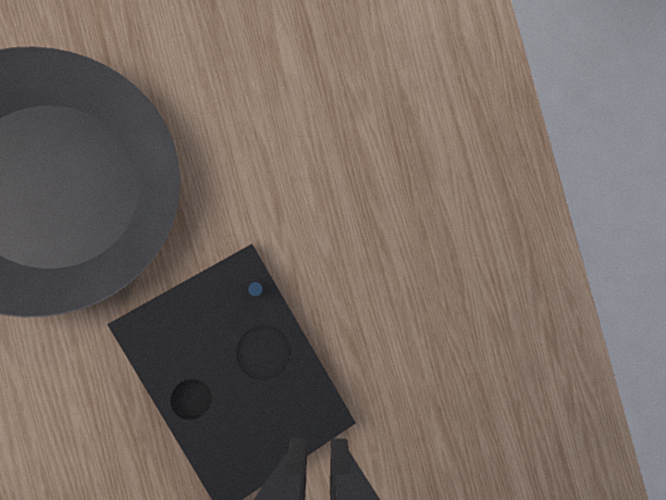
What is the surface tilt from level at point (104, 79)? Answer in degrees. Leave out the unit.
36

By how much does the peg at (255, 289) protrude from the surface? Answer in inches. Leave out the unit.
0.8

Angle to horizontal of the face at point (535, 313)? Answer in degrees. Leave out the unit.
0

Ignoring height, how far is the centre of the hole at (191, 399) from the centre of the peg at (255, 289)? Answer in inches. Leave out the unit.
4.2

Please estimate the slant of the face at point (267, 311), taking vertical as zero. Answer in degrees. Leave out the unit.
90

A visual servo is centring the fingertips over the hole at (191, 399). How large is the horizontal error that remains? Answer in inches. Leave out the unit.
3.4

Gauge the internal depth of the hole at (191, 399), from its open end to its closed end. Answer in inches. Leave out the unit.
0.4

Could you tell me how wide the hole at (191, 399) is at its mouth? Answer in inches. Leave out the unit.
1.3

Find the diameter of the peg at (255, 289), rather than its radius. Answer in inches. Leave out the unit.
0.4

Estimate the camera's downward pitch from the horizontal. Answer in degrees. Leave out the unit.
79

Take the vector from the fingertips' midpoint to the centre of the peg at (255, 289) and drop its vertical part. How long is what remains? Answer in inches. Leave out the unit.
2.0

